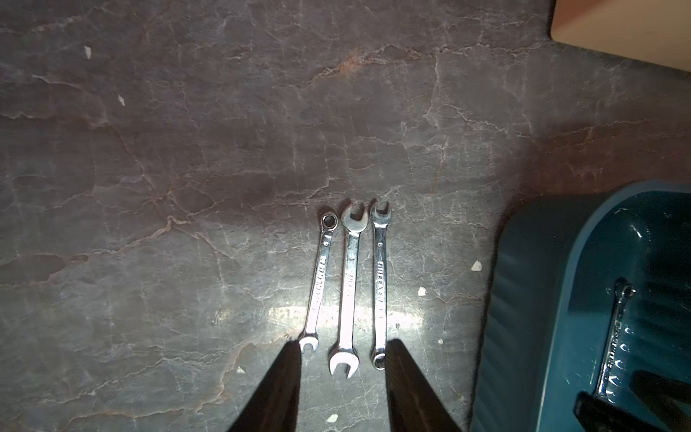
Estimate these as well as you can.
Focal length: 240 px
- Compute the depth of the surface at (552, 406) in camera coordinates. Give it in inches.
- The depth is 8.5 in.
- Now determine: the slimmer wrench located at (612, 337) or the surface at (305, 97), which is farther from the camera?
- The slimmer wrench located at (612, 337) is deeper.
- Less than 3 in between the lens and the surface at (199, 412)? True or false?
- False.
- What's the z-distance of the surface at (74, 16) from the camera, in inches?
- 5.5 in or so.
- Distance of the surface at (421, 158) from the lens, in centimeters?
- Looks like 17.8 cm.
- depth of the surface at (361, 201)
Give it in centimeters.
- Roughly 17.5 cm.
